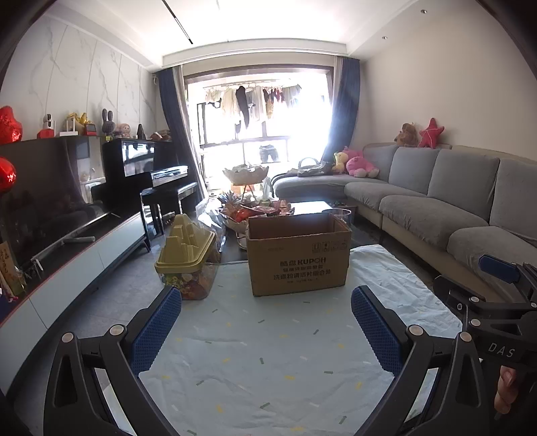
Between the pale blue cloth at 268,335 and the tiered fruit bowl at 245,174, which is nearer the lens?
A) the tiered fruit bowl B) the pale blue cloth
B
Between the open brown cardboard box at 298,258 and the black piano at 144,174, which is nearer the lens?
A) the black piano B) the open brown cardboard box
B
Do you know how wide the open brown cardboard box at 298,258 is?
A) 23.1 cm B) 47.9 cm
A
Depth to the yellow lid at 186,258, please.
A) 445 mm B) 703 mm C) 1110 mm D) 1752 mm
A
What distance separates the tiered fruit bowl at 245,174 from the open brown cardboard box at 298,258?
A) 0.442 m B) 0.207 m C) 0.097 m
A
